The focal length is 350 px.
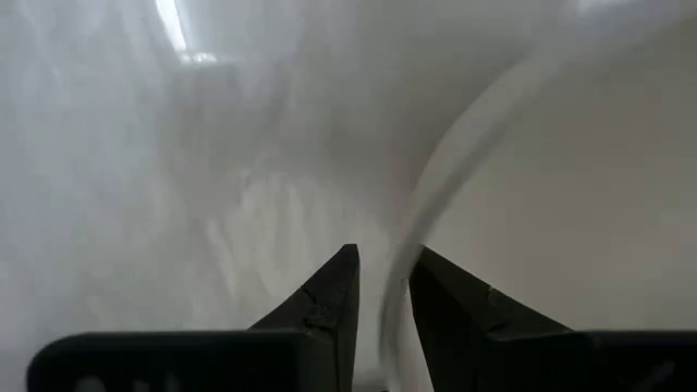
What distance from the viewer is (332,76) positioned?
4.95 inches

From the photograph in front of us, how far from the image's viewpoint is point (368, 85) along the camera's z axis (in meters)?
0.129

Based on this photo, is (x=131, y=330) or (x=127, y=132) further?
(x=131, y=330)

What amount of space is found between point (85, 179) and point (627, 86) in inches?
8.25

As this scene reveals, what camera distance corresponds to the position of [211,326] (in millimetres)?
165

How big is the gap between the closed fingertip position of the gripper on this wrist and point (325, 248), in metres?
0.051

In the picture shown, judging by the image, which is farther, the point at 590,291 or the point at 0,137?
the point at 590,291

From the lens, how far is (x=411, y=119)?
136 millimetres

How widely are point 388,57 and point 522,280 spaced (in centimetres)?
11.4

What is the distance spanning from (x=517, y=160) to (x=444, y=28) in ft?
0.196

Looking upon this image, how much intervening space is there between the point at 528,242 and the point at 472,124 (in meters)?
0.059

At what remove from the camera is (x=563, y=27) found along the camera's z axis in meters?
0.130

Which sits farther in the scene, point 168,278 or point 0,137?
point 168,278

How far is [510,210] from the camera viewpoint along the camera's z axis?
150 millimetres

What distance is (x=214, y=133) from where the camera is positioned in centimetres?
12.8

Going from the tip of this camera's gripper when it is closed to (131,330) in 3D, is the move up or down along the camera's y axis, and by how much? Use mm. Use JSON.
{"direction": "down", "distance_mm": 40}

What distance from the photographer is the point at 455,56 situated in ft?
0.423

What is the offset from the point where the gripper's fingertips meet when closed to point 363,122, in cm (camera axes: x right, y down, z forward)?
(-0.6, -4.8, 2.5)

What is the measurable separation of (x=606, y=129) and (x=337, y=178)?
0.361 ft

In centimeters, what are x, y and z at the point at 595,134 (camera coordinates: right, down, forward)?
(9.8, -2.6, 14.1)

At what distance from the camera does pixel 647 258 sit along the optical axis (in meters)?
0.160

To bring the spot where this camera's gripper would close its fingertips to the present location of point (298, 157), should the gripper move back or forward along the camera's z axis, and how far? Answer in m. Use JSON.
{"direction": "forward", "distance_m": 0.027}

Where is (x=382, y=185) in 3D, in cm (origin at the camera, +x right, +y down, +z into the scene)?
(1.3, -0.6, 14.7)

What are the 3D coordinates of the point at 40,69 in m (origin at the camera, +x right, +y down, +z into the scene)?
(-0.102, -0.043, 0.114)

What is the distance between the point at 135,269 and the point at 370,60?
128 mm
